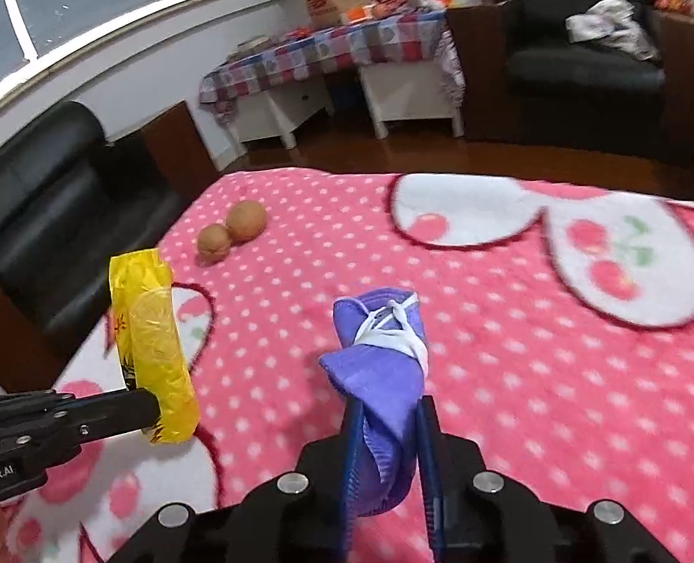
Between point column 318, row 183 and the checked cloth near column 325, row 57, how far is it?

about 1370 mm

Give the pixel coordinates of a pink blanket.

column 554, row 376

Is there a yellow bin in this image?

no

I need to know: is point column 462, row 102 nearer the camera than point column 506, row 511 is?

no

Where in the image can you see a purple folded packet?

column 378, row 362

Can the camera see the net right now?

no

